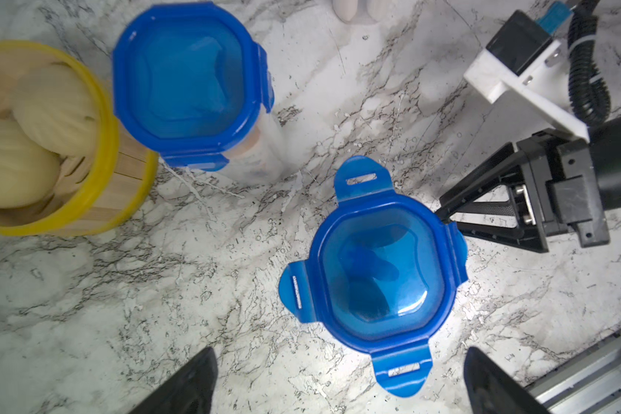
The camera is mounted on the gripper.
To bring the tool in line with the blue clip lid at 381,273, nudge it right.
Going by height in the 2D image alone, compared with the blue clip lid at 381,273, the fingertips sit lower.
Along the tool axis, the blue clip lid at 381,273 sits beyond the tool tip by 4.4 cm.
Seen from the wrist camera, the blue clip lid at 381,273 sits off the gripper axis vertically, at 0.3 cm up.
